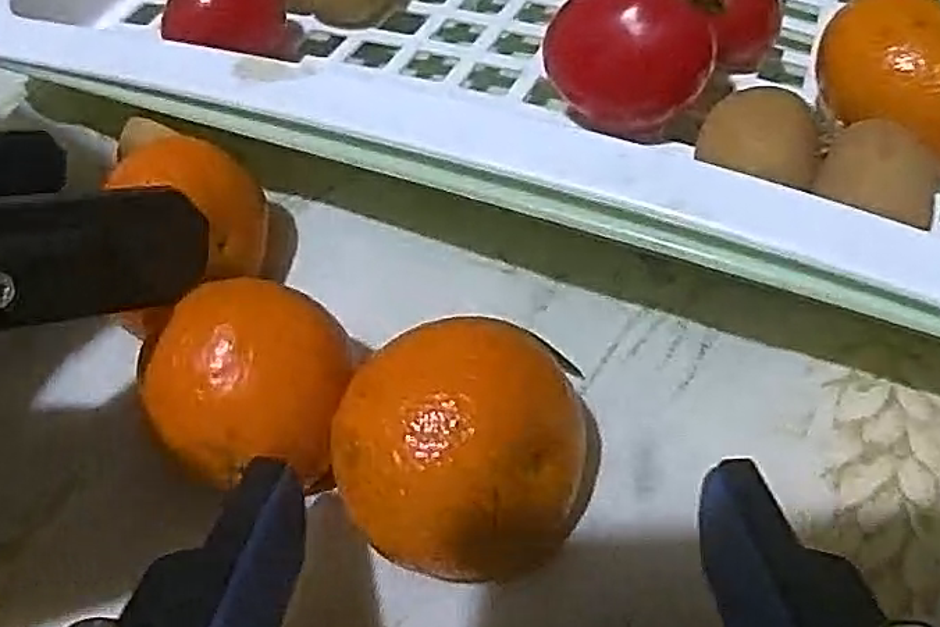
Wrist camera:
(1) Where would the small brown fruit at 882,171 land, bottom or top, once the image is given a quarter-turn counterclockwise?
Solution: top
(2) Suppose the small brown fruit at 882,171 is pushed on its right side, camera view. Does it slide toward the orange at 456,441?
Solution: yes
